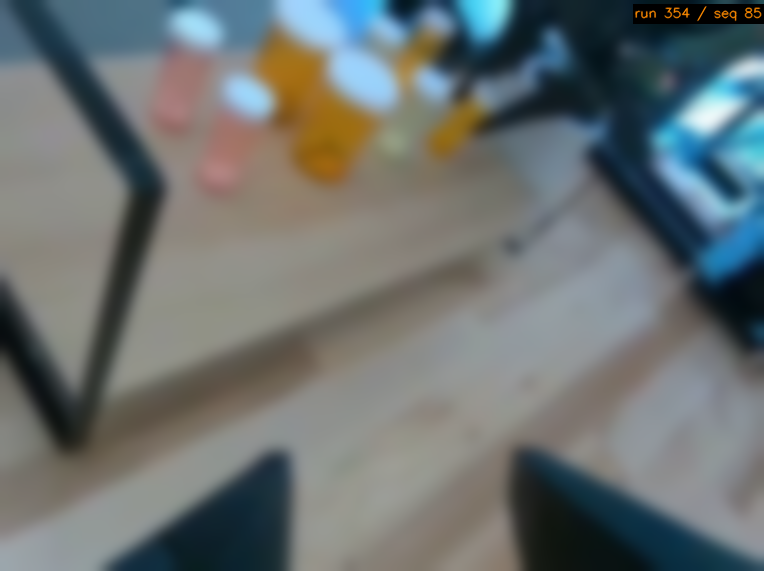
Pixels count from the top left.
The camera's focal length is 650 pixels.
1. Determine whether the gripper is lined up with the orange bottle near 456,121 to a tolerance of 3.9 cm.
nope
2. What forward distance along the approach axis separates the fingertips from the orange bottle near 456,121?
~40.2 cm
